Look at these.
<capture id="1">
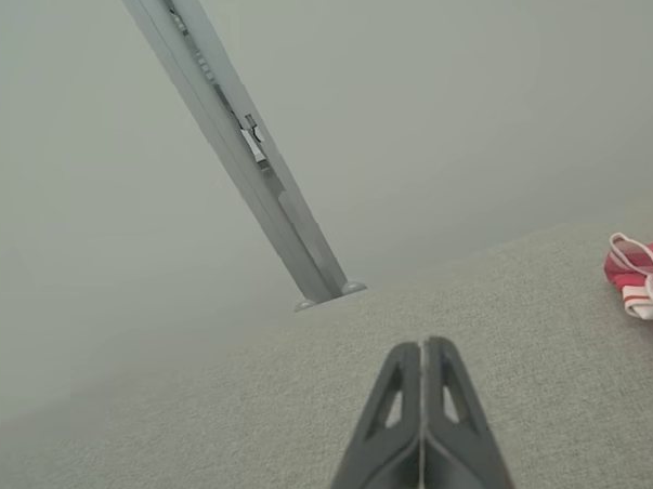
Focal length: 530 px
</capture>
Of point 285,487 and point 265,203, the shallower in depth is point 285,487.
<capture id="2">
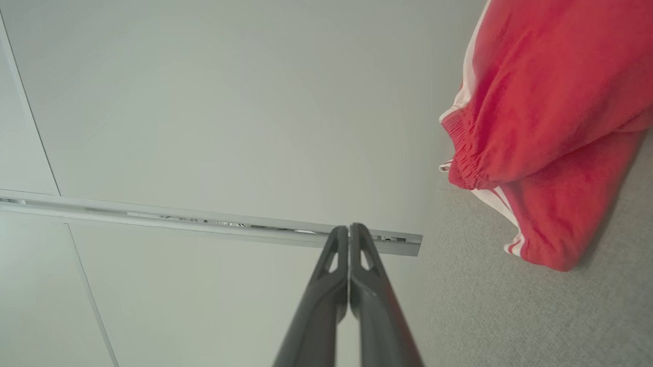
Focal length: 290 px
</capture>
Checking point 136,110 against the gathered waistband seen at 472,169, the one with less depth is the gathered waistband seen at 472,169.
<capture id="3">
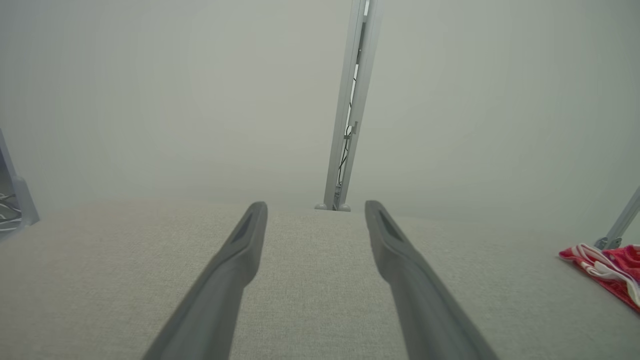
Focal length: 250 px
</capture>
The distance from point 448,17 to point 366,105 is 27.8 cm.
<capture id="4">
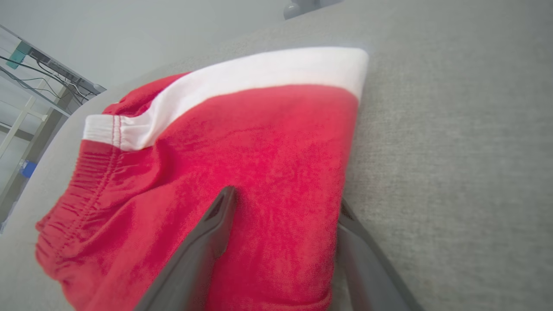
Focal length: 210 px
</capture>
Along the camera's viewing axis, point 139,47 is 62.2 cm out.
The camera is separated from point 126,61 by 69.8 cm.
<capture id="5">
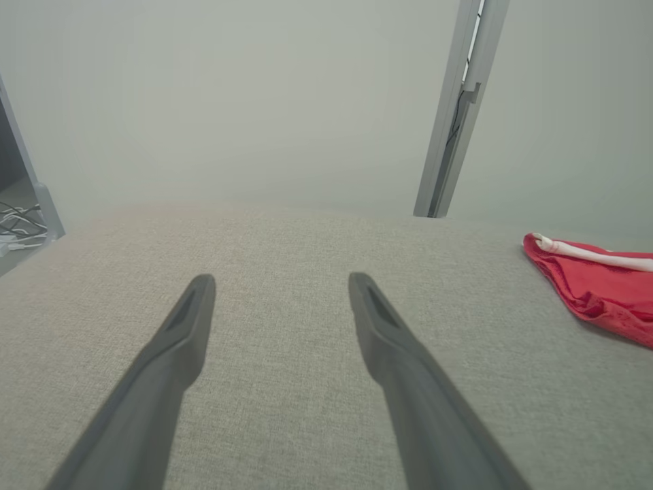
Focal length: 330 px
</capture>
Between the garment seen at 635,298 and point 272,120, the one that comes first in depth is the garment seen at 635,298.
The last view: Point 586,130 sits 62.7 cm from the camera.
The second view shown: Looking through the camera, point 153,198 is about 75.8 cm away.
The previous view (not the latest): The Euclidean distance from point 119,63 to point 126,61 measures 3.8 cm.
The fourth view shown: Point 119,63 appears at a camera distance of 71.1 cm.
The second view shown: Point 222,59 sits 66.0 cm from the camera.
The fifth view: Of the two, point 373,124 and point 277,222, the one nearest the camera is point 277,222.
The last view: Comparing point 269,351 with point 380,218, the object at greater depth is point 380,218.
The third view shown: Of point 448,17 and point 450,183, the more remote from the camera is point 450,183.
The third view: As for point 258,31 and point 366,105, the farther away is point 366,105.
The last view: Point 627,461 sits 17.8 cm from the camera.
